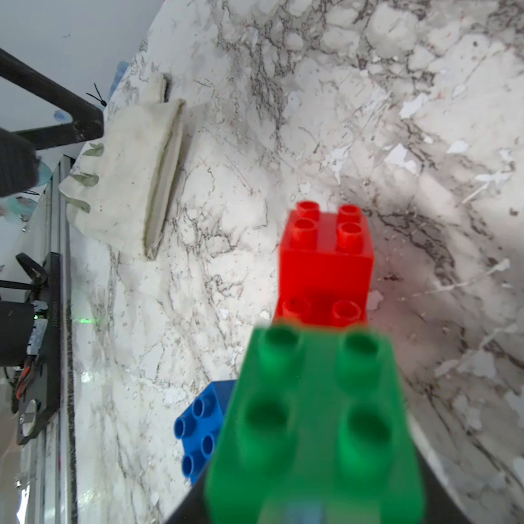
Does the folded white cloth at <134, 179> appear on the right-hand side relative to the gripper?
Answer: no
Is the folded white cloth at <134, 179> still farther away than 10 centimeters along the line the tool tip is pointing?
Answer: yes
In this camera frame, is the folded white cloth at <134, 179> above or below where the gripper is pointing, i.e. should it move up or down? Tell me briefly.
Answer: Needs to go up.
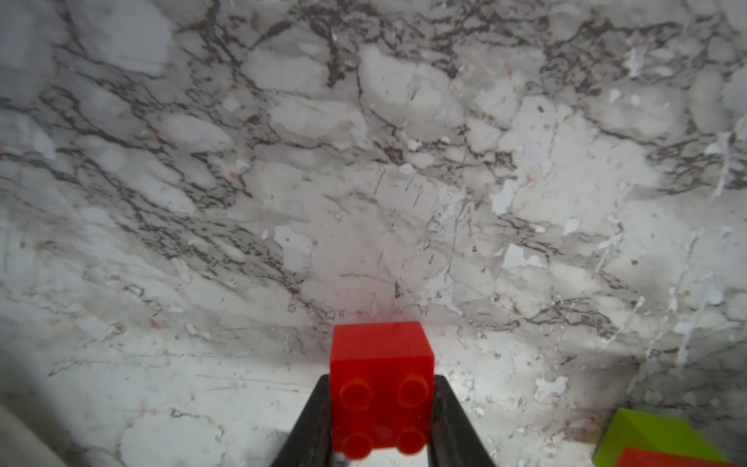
In this camera frame, is the small red brick at <382, 364> above or below where the gripper is pointing, i.e. should it move up or down? Tell me briefly.
Answer: Needs to go up.
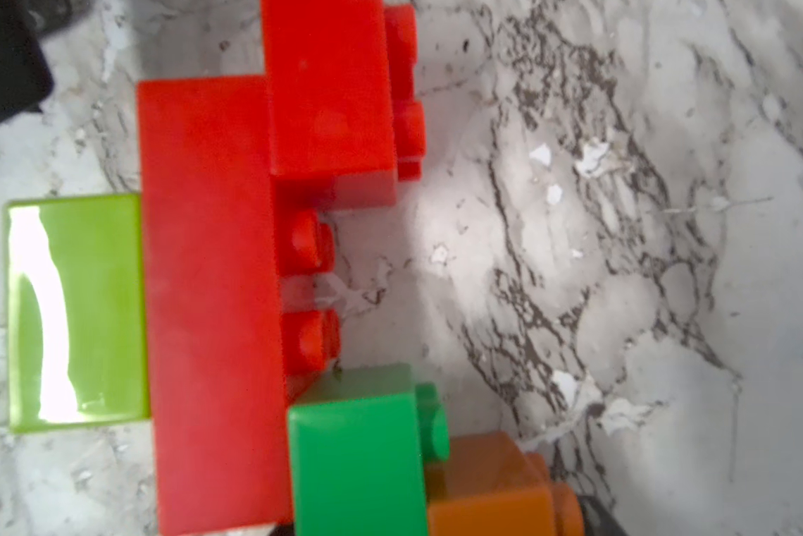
In this camera frame, is the dark green brick at <363, 513> above or below where the gripper is pointing, i.e. should it move up or down? Tell me briefly.
Answer: Needs to go up.
